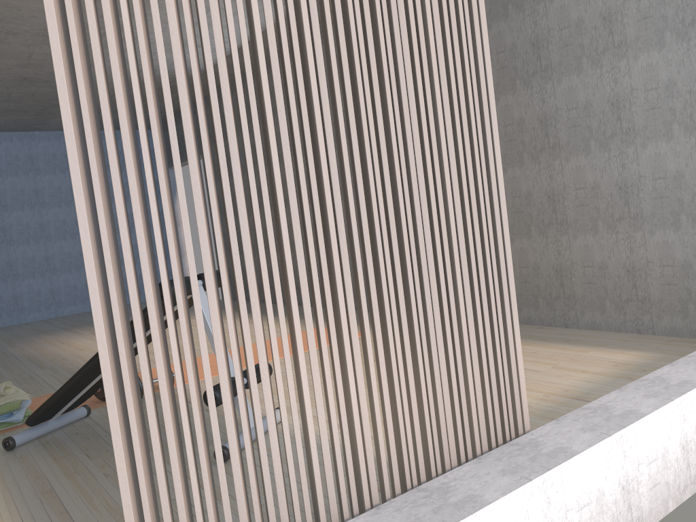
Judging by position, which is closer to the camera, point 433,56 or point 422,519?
point 422,519

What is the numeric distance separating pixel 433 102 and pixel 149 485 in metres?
1.09

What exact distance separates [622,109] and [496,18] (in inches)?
45.4

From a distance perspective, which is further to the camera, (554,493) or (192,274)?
(554,493)

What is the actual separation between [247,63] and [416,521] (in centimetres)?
101

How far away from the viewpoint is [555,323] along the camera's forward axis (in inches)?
162

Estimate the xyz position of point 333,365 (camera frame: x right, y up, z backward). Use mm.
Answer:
(-33, -233, -1344)

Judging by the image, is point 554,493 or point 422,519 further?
point 554,493

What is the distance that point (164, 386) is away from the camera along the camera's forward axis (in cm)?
110

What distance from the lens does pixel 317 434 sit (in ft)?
8.56

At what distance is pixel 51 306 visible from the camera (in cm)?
899

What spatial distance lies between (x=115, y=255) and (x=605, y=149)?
3307mm

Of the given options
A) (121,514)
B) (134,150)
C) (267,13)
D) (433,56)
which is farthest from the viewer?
(121,514)

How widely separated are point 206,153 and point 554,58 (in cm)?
330

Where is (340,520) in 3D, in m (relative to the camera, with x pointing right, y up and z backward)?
(-0.02, -0.79, -1.84)

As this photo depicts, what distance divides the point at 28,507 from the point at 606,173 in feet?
11.2

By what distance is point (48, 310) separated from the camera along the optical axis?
353 inches

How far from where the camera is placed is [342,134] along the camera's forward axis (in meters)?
1.34

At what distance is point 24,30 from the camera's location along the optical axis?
4.94 m

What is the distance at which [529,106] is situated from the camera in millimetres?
4031

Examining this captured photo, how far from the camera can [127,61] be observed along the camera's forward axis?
610 centimetres

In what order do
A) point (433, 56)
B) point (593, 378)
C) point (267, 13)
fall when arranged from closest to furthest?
point (267, 13) → point (433, 56) → point (593, 378)

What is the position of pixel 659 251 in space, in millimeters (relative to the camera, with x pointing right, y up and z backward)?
(1795, 53, -3471)
